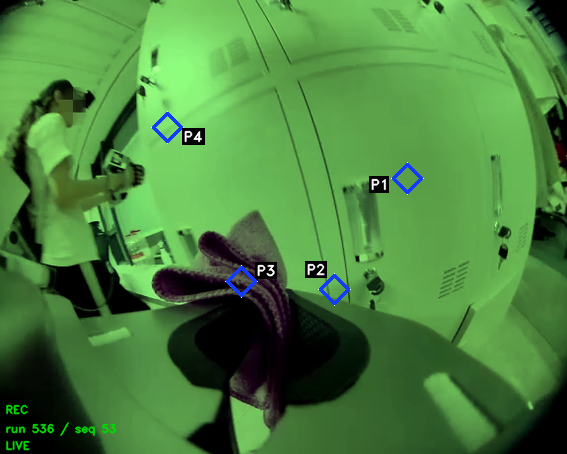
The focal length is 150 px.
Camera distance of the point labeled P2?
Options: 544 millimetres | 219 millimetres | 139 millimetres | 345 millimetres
219 millimetres
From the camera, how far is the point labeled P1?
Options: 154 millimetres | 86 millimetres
154 millimetres
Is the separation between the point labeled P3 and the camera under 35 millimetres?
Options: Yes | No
No
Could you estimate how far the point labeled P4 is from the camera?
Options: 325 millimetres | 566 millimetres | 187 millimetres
187 millimetres
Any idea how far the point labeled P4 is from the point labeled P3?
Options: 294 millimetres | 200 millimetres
294 millimetres
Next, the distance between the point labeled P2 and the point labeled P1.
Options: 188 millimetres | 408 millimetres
188 millimetres
